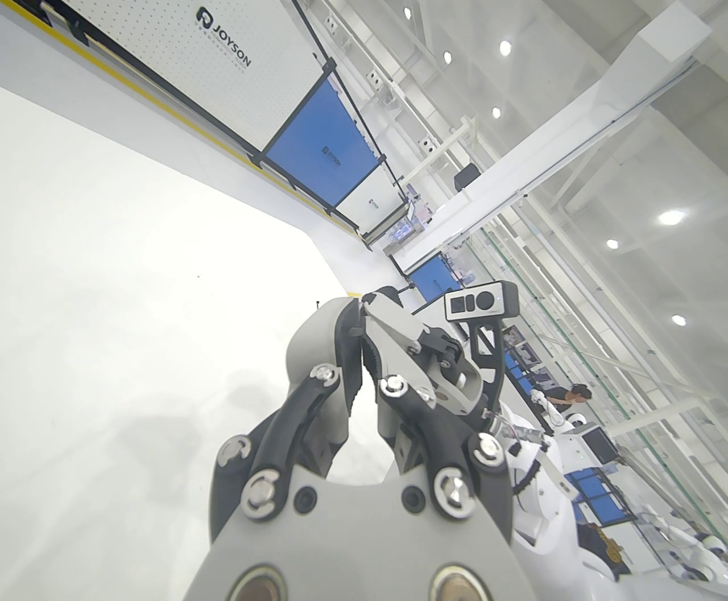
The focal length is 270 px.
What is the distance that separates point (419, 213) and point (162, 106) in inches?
138.65

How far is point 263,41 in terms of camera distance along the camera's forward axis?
1541mm

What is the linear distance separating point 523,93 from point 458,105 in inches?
56.93

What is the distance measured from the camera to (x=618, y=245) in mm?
3679

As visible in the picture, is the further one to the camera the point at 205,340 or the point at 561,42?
the point at 561,42

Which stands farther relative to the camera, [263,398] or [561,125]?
[561,125]

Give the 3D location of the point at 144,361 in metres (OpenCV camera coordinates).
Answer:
(-0.187, 0.038, 0.223)

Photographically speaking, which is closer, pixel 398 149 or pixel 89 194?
pixel 89 194

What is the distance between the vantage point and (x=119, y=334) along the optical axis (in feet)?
0.71

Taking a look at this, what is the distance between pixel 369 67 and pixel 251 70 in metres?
4.47

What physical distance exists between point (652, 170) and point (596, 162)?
0.77m

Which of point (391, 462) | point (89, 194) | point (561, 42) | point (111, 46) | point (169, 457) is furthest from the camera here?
point (561, 42)

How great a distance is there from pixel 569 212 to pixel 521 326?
2081 mm

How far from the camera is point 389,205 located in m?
3.94

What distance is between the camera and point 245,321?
13.66 inches

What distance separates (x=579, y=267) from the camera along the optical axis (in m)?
4.25

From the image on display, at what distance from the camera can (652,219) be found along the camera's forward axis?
9.777 ft

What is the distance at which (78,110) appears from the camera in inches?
40.88

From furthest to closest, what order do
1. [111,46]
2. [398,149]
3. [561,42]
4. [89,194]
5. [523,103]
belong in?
[398,149]
[523,103]
[561,42]
[111,46]
[89,194]

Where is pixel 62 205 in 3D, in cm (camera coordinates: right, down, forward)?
(-27.9, -10.6, 23.5)

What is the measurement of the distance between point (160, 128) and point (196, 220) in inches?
64.50

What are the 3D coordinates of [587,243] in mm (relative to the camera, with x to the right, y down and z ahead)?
(3758, -1219, 4187)

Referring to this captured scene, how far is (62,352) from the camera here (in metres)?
0.18
